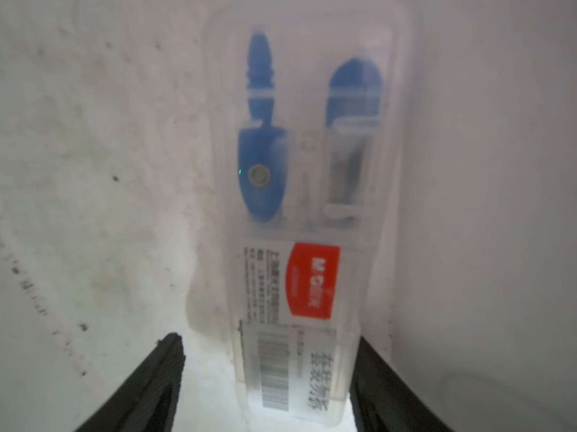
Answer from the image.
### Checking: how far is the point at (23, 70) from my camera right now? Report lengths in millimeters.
76 millimeters.

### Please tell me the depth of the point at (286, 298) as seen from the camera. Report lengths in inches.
3.4 inches.

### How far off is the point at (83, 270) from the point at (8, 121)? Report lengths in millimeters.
62 millimeters.

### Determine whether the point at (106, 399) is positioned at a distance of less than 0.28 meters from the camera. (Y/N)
Y.

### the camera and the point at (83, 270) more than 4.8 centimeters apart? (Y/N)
Y.

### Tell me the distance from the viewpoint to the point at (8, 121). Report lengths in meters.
0.082 meters.

